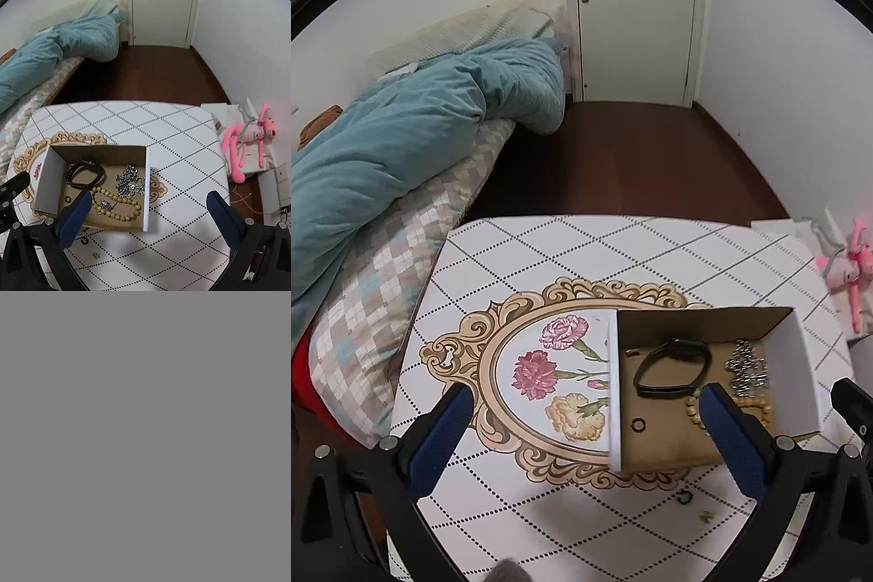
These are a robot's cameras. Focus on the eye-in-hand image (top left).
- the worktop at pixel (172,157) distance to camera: 27 centimetres
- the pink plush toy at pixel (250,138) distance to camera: 54 centimetres
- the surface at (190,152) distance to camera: 27 centimetres
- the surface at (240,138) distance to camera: 55 centimetres
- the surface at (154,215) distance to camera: 21 centimetres
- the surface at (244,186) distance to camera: 64 centimetres
